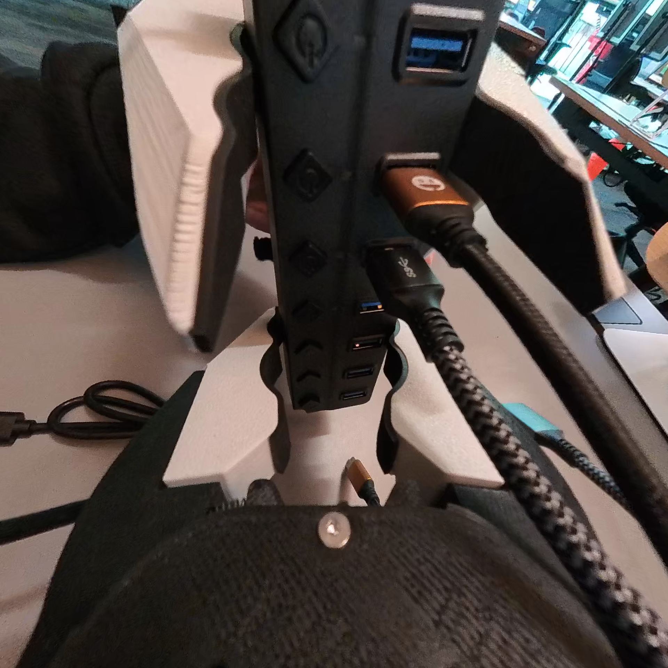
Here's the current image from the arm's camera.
Seen from the camera, point (98, 343) lies at a depth of 18.3 cm.
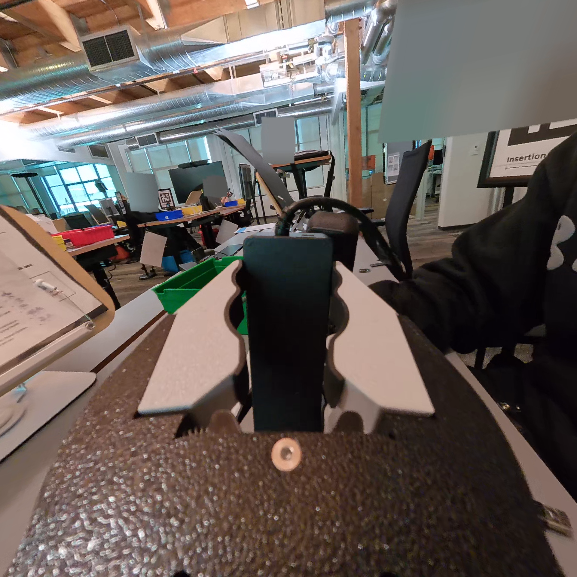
Seen from the camera, point (104, 4) lies at a depth of 311.4 cm.
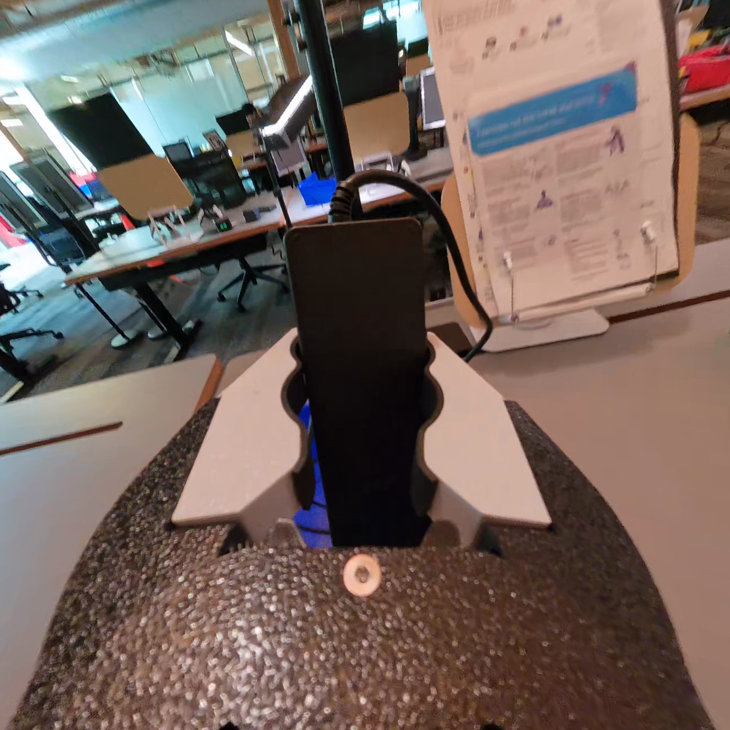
Seen from the camera, point (60, 112) lies at a depth of 119.1 cm.
